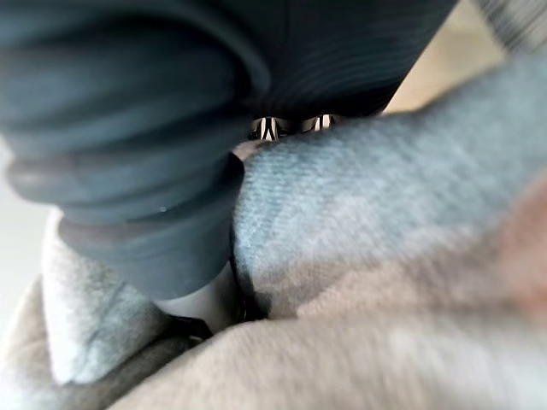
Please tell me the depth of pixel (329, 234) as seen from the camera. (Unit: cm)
around 6.7 cm
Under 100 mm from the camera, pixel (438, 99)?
yes
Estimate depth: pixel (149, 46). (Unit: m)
around 0.039 m
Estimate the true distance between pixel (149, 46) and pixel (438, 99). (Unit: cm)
around 6.3 cm
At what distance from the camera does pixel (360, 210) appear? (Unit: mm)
around 65 mm
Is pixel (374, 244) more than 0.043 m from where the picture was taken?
yes
